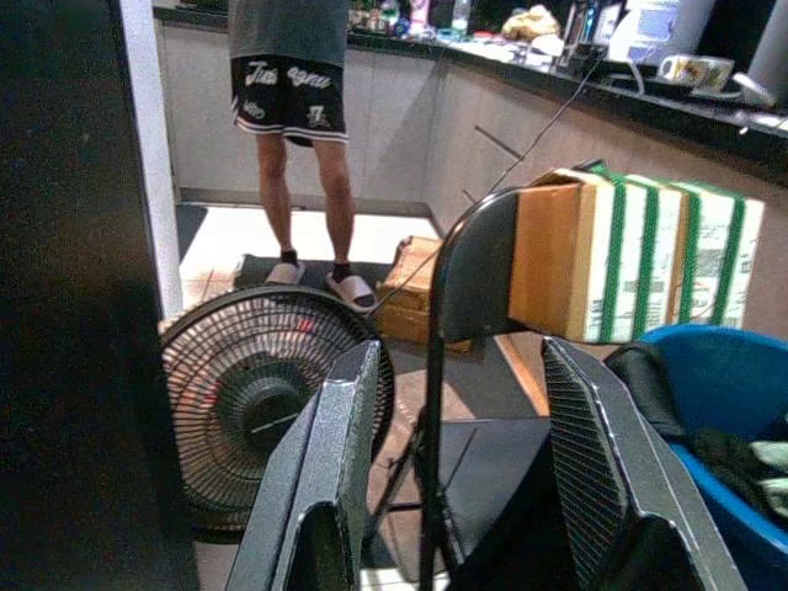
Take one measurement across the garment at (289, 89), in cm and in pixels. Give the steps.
True size: about 20.0 cm
Edge pixels: (289, 58), (289, 138)
Size in the image = 138 - 58 = 80 px
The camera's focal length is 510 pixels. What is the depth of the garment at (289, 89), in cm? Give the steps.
Depth = focal length * true size / size in the image = 510 * 20.0 / 80 = 127.5 cm
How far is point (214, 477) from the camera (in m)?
0.589
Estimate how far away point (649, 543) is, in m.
0.068
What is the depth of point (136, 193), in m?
0.321
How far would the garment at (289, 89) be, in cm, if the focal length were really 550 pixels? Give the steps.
Depth = focal length * true size / size in the image = 550 * 20.0 / 80 = 137.5 cm
